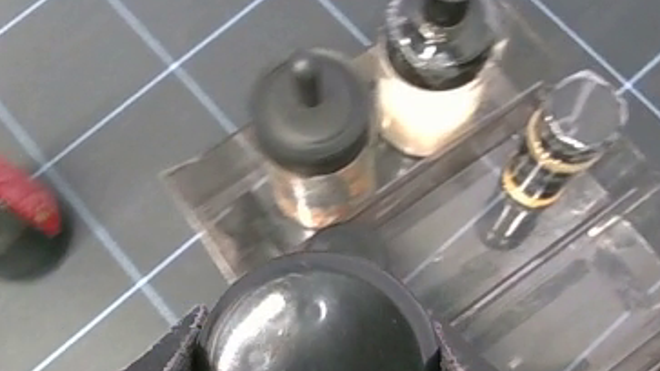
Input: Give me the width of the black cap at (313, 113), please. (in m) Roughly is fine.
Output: 0.06 m.
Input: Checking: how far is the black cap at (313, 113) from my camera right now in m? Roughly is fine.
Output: 0.35 m.
